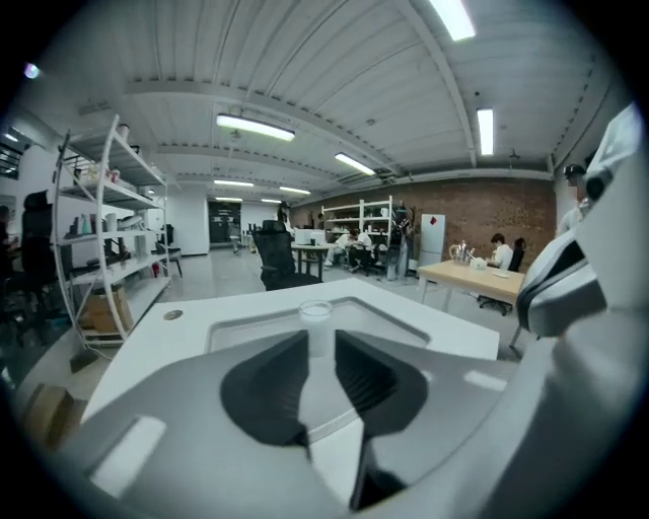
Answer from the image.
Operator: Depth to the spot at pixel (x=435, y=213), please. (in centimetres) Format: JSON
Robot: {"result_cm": 300.2}
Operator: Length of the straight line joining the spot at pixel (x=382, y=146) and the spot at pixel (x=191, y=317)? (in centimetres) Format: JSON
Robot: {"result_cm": 348.6}
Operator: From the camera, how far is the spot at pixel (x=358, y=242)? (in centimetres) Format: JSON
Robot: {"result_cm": 319.9}
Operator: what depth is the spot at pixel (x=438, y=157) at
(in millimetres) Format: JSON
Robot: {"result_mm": 2376}
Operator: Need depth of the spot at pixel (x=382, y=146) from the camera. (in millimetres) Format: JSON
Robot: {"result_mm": 2457}
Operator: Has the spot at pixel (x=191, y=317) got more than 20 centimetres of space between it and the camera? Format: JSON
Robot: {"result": true}
